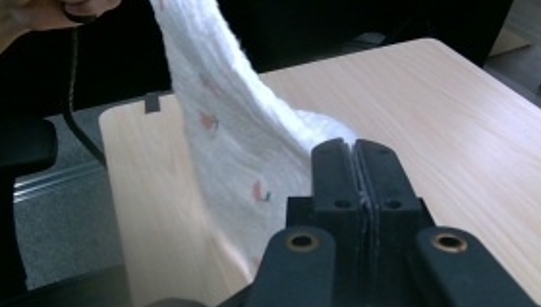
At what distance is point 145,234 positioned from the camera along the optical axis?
1.487ft

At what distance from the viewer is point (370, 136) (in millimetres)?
561

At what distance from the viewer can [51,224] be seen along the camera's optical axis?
132.6 cm

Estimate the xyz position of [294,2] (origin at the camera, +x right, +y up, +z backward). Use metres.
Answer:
(0.064, 0.389, -1.077)

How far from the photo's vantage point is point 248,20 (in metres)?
1.063

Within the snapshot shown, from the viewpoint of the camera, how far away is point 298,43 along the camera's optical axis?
45.15 inches

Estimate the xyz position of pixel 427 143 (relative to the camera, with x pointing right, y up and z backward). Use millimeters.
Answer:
(210, 13, -542)

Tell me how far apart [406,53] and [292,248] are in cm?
72.6

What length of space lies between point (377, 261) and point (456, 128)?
54.7cm

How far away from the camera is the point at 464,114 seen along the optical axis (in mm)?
587

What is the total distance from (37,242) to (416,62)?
116.0cm

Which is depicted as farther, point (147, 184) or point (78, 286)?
point (78, 286)

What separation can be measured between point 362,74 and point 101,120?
0.400m

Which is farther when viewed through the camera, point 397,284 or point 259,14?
point 259,14

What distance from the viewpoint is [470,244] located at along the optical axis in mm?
66

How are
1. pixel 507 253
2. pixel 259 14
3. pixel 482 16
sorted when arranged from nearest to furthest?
pixel 507 253 < pixel 259 14 < pixel 482 16

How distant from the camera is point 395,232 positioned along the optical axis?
7.6cm

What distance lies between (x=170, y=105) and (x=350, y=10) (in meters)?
0.719

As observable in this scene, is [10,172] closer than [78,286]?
Yes

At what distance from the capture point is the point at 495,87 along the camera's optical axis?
2.089ft

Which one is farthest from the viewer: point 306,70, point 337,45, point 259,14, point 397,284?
point 337,45

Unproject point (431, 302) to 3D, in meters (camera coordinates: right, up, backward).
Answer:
(0.024, -0.022, -0.061)
